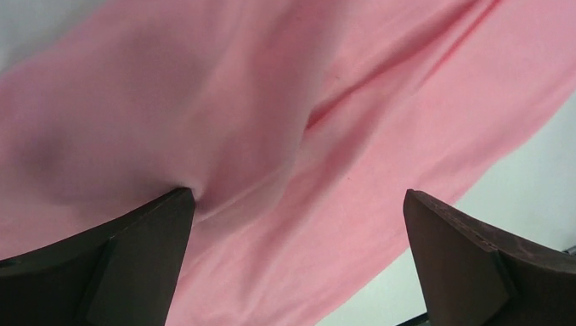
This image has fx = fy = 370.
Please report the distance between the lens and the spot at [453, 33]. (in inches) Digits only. 6.7
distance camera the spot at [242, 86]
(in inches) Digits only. 5.4
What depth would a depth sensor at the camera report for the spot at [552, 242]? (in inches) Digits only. 14.5
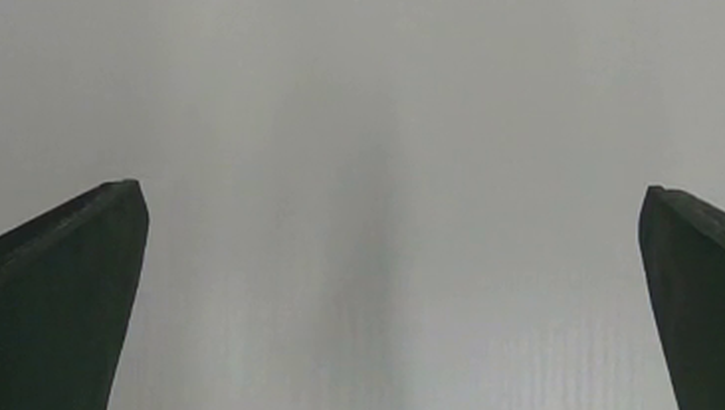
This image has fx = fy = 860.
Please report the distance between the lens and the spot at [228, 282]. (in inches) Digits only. 10.8
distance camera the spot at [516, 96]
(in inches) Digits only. 12.0
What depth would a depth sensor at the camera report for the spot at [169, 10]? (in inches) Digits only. 11.1
